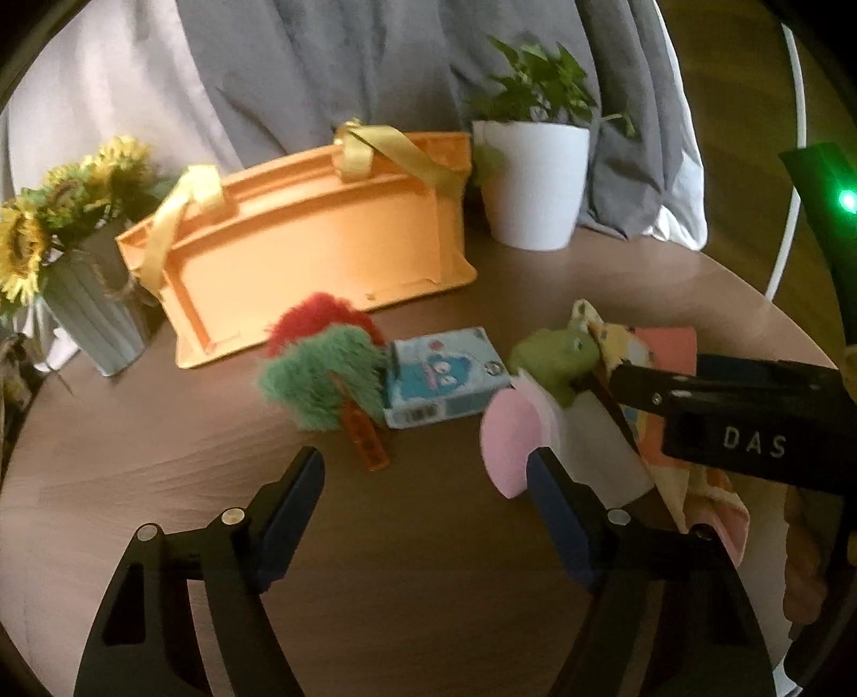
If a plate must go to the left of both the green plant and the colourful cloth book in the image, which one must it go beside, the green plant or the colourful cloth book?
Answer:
the green plant
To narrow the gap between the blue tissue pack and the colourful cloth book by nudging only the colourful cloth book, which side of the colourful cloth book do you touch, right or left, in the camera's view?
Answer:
right
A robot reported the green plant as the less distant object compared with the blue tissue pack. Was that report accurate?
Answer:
no
